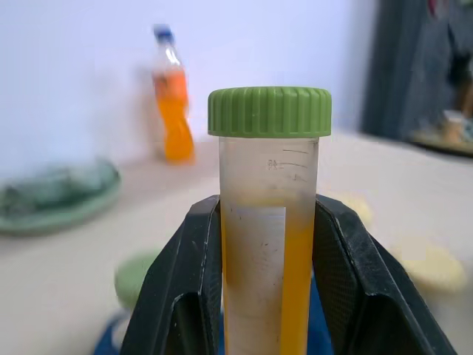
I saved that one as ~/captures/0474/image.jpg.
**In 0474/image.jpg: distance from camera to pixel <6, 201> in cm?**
43.8 centimetres.

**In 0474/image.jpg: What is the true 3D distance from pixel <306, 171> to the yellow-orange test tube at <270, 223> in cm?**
roughly 1.7 centimetres

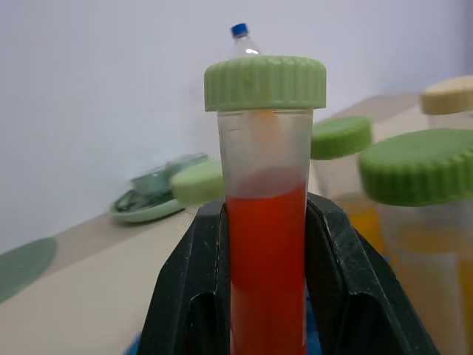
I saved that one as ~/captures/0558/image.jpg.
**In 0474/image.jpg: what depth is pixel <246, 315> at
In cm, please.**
About 8.6 centimetres from the camera.

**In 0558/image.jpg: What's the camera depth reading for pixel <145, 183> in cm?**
Roughly 46.5 centimetres.

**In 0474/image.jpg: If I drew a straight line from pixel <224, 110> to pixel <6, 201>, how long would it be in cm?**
Just about 50.5 centimetres.

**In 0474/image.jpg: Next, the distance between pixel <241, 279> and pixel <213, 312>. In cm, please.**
2.1 centimetres or so.

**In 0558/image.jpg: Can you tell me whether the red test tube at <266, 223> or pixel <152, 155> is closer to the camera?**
The red test tube at <266, 223> is closer.

